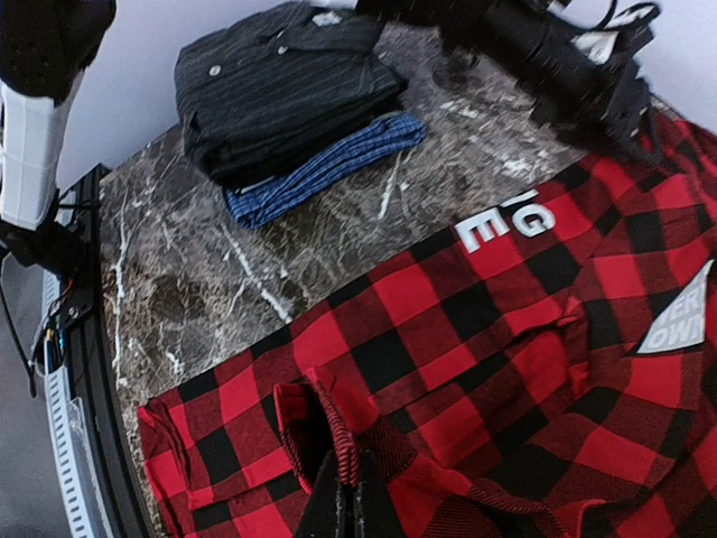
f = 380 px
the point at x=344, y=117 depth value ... 0.34 m
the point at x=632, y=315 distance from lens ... 0.24 m
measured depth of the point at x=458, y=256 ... 0.29 m
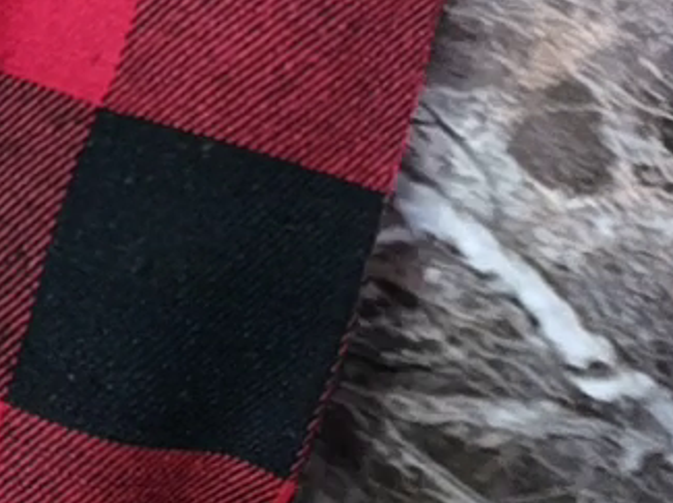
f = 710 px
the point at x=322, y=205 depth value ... 0.09 m
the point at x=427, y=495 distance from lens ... 0.10 m
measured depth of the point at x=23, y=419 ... 0.08 m
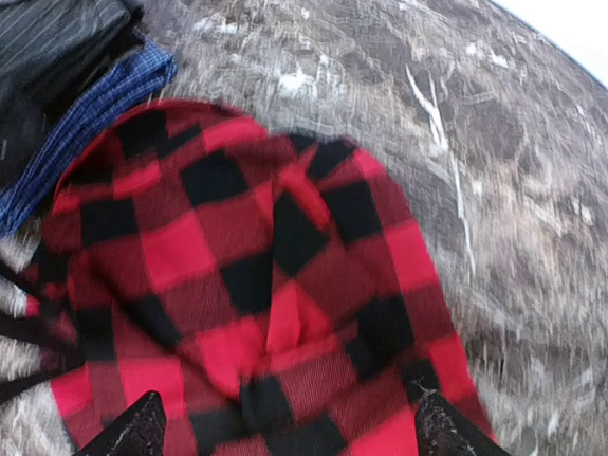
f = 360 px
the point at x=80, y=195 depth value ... 0.22 m
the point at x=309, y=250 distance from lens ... 0.20 m
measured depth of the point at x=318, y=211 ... 0.21 m
